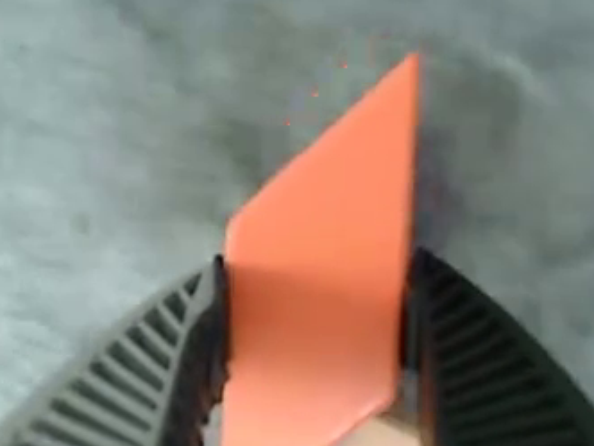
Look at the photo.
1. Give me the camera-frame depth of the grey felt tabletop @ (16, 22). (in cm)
12.7
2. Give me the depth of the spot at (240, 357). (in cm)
12.6
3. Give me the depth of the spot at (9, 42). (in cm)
12.8
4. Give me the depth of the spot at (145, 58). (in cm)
12.7
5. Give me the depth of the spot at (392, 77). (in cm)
11.5
